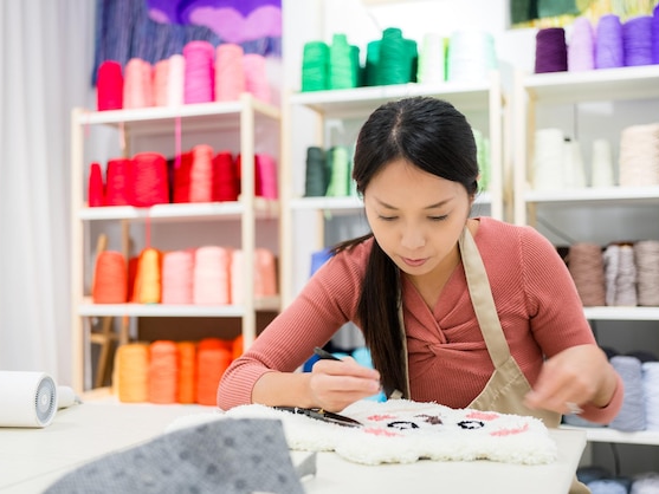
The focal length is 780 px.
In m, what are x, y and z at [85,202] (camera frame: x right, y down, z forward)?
(-1.02, -0.19, 3.24)

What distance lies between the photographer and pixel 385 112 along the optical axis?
1353 millimetres

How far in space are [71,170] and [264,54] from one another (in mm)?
940

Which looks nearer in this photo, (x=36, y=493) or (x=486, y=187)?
(x=36, y=493)

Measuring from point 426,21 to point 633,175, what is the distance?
3.43 ft

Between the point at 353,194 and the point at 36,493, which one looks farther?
the point at 353,194

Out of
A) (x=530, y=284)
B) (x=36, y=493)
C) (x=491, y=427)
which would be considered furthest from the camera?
(x=530, y=284)

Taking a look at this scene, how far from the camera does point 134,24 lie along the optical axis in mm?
3478

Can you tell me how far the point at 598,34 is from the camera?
2566mm

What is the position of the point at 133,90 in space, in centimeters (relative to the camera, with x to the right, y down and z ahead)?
(-78, -62, 308)

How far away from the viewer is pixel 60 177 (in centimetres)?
329

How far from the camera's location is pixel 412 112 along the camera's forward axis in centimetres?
131

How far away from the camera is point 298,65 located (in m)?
3.25

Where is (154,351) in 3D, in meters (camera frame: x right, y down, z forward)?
(-0.66, 0.40, 2.93)

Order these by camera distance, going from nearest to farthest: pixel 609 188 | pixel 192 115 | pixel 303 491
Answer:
pixel 303 491
pixel 609 188
pixel 192 115

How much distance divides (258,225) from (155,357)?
0.71 m

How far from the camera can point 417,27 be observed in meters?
3.06

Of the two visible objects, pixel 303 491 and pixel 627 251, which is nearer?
pixel 303 491

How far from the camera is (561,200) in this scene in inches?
101

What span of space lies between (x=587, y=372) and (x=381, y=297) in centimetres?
47

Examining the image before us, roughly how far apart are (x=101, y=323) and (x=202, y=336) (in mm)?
493

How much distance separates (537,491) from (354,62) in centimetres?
217

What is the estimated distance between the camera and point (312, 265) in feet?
9.07
